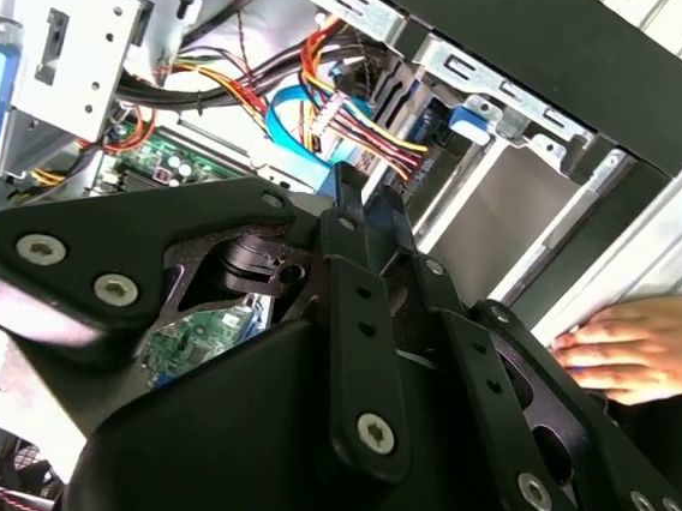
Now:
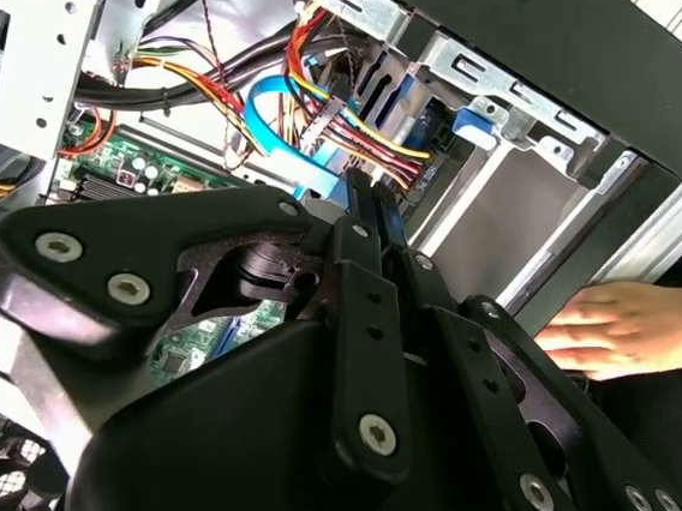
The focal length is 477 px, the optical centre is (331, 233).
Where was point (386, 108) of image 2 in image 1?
[395, 110]
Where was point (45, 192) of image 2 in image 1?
[90, 185]
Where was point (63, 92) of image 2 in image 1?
[108, 83]
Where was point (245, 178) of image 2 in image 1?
[270, 179]
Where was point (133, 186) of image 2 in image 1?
[168, 182]
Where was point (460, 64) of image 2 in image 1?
[452, 63]
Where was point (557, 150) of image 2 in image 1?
[550, 148]
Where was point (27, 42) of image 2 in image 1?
[81, 39]
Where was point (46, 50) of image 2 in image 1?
[96, 46]
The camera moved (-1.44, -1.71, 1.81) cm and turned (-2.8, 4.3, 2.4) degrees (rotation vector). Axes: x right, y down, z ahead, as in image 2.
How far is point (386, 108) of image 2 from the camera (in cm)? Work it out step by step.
Same point in image 1: (395, 110)
Lens distortion: small
Without the rotation = (395, 110) rotated by (2.8, -4.3, -2.4) degrees = (354, 84)
Shift in x = 354 - 386 = -32 px
Pixels from centre = 354 - 331 = 23 px
Depth = (focal length * move right - pixels from centre * move ahead) / shift = (477 * (-1.44) - 23 * 1.81) / (-32) = (-686.88 - 41.63) / (-32) = -728.51 / (-32) = 22.8 cm
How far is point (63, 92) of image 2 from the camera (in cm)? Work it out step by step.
Same point in image 1: (108, 83)
Lens distortion: small
Without the rotation = (108, 83) rotated by (2.8, -4.3, -2.4) degrees = (51, 61)
Shift in y = 61 - 92 = -31 px
Pixels from centre = 61 - 233 = -172 px
Depth = (focal length * move down - pixels from centre * move ahead) / shift = (477 * (-1.71) - (-172) * 1.81) / (-31) = (-815.67 - (-311.32)) / (-31) = -504.35 / (-31) = 16.3 cm
